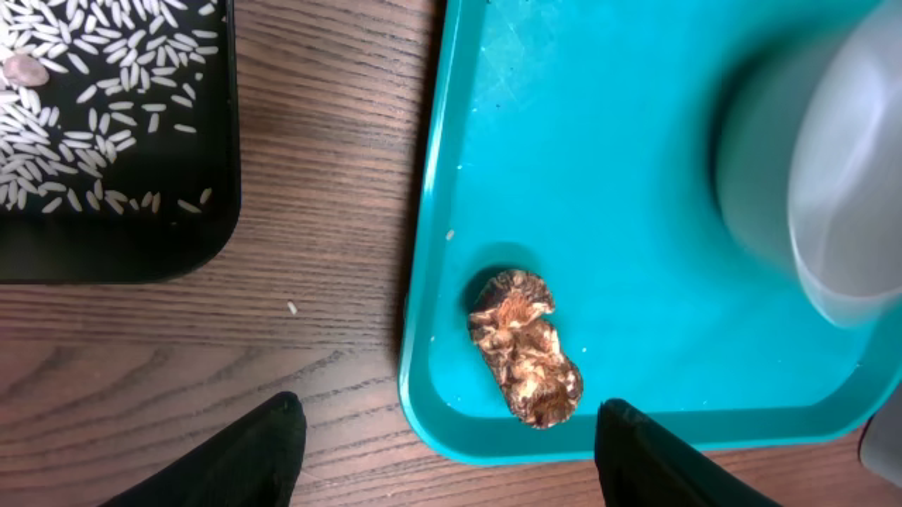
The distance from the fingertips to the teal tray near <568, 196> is 123 millimetres.
